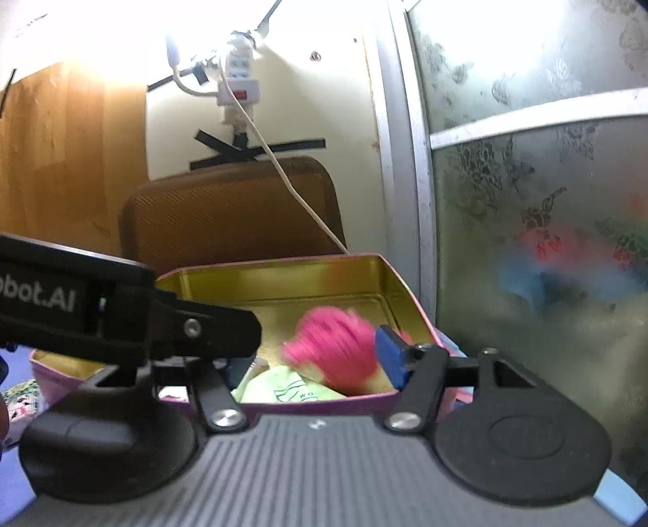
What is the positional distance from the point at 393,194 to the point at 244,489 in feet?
1.66

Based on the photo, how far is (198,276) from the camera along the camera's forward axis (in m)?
0.43

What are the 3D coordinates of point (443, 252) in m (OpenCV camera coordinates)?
(0.211, -0.013, 0.463)

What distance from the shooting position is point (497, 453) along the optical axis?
0.04 m

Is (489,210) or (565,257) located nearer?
(565,257)

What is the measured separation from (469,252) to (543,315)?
0.15 metres

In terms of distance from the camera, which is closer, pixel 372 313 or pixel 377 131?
pixel 372 313

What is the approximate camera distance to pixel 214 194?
0.44 m

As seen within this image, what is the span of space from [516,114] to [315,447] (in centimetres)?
36.4

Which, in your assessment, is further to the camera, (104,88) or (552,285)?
(104,88)

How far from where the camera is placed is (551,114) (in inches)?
8.11

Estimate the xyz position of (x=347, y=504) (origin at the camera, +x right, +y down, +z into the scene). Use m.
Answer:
(0.005, 0.038, 0.035)

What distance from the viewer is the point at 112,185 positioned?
1.386ft

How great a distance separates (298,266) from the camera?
419 mm

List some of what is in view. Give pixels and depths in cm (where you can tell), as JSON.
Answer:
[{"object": "pink ball", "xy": [336, 349]}, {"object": "box", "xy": [284, 280], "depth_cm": 42.5}, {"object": "power strip", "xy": [239, 85], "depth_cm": 38.6}, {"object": "green cloth", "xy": [284, 387]}]

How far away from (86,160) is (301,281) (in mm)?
440

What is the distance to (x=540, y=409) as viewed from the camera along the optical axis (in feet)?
0.16

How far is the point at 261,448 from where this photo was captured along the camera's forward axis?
4.9 cm
